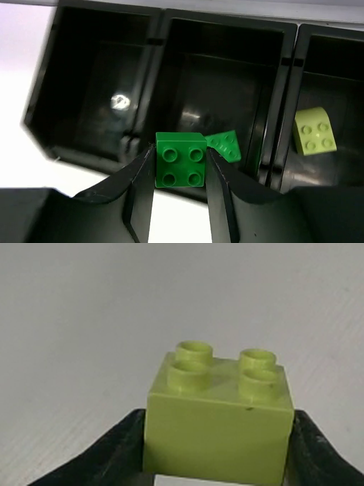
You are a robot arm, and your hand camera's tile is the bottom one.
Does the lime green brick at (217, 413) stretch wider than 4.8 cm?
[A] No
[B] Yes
A
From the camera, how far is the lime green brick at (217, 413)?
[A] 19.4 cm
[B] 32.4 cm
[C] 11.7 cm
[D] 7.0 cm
C
